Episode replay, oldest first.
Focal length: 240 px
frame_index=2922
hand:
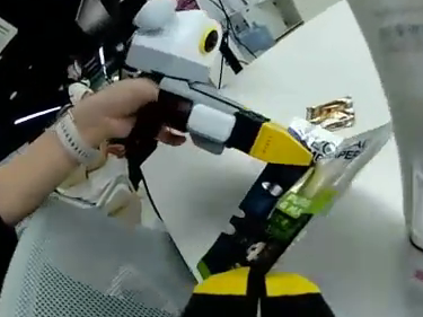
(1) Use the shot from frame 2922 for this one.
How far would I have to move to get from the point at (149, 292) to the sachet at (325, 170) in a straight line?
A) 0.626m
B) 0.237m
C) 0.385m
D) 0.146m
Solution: B
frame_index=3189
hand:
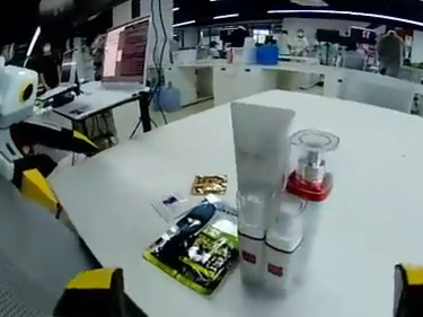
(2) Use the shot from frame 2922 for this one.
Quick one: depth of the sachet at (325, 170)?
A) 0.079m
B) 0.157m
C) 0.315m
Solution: B
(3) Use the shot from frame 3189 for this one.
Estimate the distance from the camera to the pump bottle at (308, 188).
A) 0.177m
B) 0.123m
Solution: A
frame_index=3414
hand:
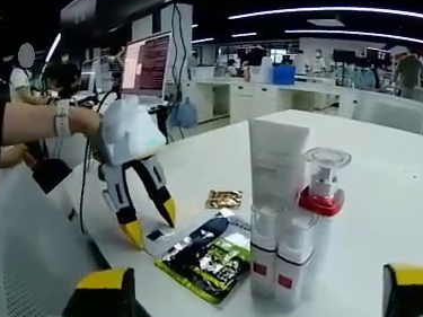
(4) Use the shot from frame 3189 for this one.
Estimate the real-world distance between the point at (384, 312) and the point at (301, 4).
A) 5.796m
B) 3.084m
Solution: A
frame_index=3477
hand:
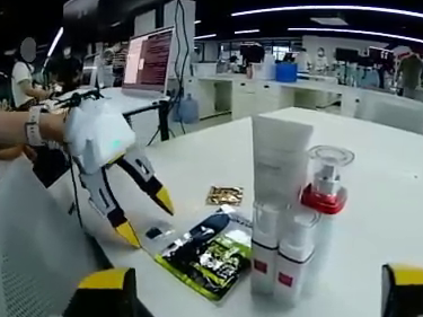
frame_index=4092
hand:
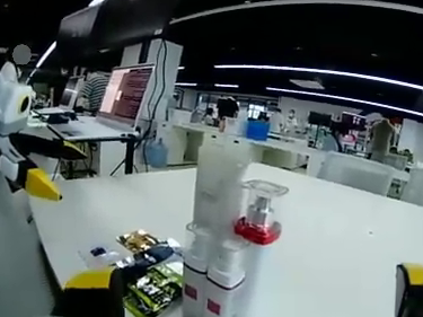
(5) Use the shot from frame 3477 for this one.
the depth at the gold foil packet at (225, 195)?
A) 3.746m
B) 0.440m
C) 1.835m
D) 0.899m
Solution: B
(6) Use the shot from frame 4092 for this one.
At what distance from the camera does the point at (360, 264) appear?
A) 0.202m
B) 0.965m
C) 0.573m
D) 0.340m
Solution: D
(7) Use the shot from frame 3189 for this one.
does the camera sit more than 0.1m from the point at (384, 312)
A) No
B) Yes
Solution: B
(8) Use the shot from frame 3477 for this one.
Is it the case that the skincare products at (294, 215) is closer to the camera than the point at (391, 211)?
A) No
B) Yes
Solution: B
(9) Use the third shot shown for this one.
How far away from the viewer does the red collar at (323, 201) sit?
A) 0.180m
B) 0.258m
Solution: A
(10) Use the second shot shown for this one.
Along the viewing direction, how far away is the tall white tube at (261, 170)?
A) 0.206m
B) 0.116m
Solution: A
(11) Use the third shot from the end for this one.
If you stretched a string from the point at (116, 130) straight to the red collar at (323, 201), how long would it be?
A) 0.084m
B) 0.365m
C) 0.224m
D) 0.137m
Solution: C
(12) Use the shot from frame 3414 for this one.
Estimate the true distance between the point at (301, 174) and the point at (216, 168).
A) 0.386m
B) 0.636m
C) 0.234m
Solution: A
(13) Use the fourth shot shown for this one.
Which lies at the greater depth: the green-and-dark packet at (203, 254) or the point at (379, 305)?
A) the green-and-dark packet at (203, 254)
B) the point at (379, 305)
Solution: A
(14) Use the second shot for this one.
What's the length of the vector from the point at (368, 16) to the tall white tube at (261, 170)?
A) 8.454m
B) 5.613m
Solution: B
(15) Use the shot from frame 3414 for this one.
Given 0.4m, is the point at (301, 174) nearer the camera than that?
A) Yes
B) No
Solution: A
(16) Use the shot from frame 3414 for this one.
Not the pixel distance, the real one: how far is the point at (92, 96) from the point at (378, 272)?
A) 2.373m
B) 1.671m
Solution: B
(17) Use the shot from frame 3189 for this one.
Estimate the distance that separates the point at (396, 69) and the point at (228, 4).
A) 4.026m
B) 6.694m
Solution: A
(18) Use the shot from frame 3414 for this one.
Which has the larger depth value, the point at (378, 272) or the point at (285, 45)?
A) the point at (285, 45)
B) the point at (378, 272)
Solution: A
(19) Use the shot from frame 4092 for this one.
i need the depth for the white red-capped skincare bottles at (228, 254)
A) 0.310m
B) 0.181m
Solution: B
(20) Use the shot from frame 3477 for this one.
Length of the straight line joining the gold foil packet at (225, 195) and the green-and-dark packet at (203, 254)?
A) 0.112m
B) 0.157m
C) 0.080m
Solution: B
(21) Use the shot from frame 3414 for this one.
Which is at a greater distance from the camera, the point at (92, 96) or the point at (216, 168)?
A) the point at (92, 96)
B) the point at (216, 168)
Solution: A
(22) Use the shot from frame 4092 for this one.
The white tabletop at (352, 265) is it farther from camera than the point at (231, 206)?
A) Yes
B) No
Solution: A
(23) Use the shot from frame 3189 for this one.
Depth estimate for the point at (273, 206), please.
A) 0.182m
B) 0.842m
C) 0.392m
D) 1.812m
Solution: A
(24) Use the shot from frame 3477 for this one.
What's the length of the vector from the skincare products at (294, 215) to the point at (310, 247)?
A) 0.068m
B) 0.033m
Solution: B
